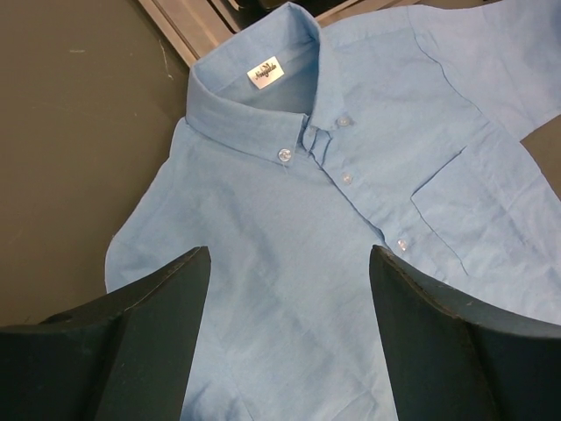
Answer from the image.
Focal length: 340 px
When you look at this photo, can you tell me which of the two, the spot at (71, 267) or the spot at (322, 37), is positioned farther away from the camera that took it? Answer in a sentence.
Between the spot at (71, 267) and the spot at (322, 37), the one lying at greater depth is the spot at (322, 37).
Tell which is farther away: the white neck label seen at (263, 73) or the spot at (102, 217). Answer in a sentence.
Between the white neck label seen at (263, 73) and the spot at (102, 217), the one lying at greater depth is the white neck label seen at (263, 73).
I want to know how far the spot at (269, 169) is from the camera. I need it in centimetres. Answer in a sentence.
The camera is separated from the spot at (269, 169) by 31.9 cm.
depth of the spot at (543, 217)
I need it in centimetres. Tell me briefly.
The depth of the spot at (543, 217) is 42.2 cm.
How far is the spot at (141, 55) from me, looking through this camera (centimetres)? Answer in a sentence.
In this image, the depth of the spot at (141, 55) is roughly 31.0 cm.
